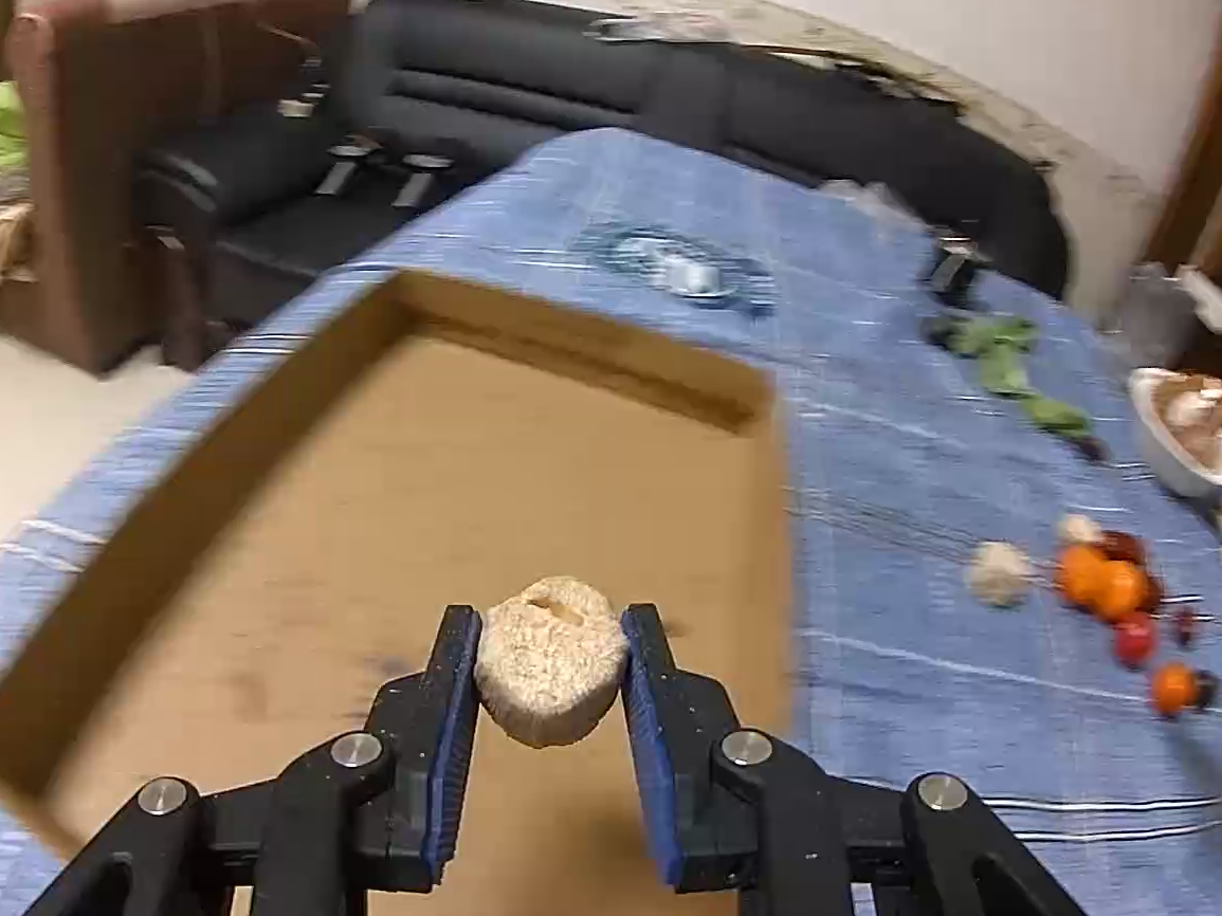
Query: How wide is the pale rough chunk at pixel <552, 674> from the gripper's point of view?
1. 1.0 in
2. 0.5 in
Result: 1
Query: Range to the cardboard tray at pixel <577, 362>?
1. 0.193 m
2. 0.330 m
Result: 2
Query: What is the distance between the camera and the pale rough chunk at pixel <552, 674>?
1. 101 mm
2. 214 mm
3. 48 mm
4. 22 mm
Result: 1
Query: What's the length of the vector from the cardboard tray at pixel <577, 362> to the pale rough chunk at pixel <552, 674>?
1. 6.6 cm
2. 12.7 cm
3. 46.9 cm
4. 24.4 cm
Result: 4
